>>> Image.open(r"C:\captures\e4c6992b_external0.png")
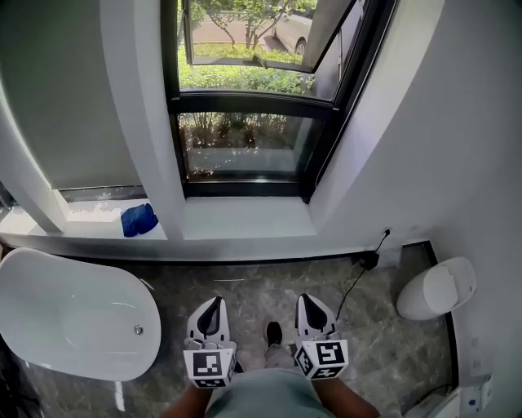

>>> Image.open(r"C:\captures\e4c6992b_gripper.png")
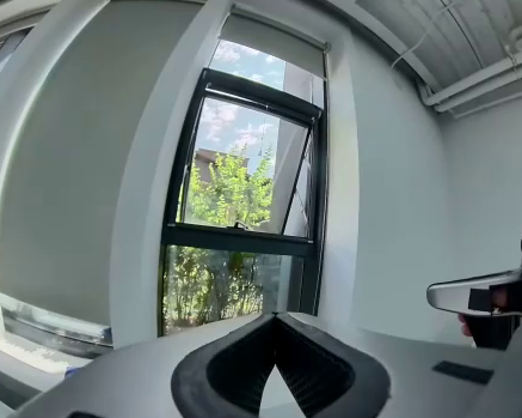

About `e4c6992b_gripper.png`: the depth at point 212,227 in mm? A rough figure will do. 779 mm
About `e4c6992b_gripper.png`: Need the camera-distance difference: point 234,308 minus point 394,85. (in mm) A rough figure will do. -174 mm
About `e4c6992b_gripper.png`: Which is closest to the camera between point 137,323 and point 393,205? point 137,323
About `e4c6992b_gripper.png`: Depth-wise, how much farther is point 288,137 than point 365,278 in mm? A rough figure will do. 459 mm
